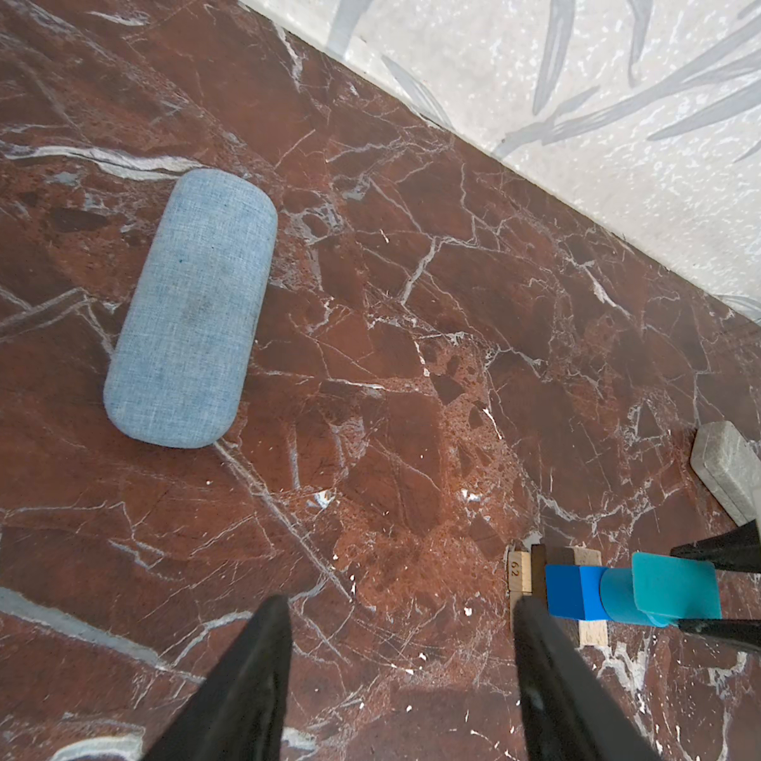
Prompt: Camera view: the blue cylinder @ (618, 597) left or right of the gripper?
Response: right

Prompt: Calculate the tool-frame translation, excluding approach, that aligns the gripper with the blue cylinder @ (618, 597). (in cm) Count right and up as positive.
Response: [13.0, -13.9]

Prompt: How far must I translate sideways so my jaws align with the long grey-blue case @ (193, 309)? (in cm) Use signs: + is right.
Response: -10.8

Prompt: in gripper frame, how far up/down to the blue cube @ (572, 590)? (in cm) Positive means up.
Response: -14.8

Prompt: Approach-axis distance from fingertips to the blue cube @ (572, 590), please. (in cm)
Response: 12.5

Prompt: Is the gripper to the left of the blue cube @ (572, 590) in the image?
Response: Yes

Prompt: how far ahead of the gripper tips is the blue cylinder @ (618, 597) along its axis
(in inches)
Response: 4.5

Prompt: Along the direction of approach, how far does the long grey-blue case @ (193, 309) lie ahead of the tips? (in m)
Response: 0.152

